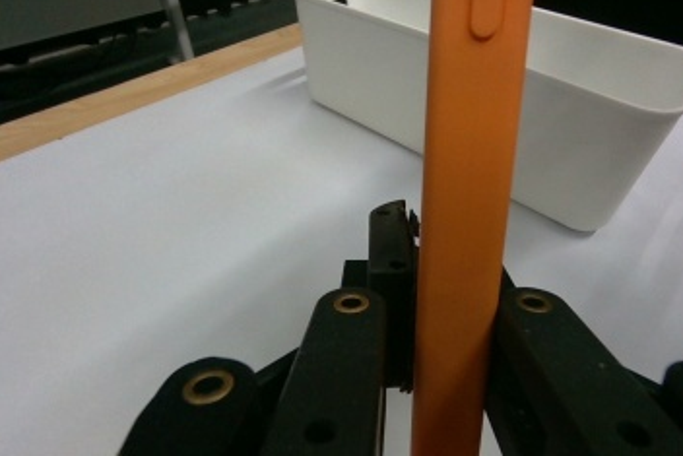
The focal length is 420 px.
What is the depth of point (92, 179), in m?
0.296
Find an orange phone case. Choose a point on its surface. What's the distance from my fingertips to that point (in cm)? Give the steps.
Where the fingertips would meet: at (415, 231), depth ≈ 11.2 cm
Orange phone case: at (480, 26), depth ≈ 5.8 cm
Ahead = object depth - fingertip depth = 5.8 - 11.2 = -5.4 cm
Right of the fingertips ≈ 0.4 cm
Down from the fingertips ≈ -2.9 cm
Total distance = sqrt(ahead^2 + right^2 + down^2) = sqrt((-5.4)^2 + 0.4^2 + (-2.9)^2) = 6.1 cm
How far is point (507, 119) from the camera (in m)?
0.063
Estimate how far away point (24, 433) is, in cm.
17.8
